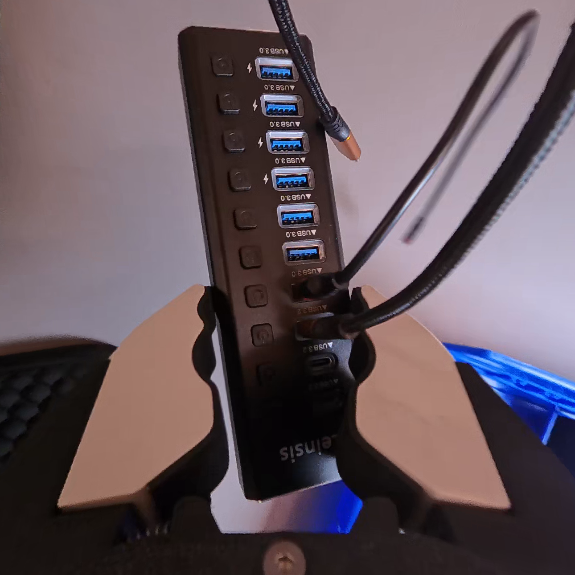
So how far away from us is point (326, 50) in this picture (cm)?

30.4

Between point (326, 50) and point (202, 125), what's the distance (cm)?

22.9

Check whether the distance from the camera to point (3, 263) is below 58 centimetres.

yes

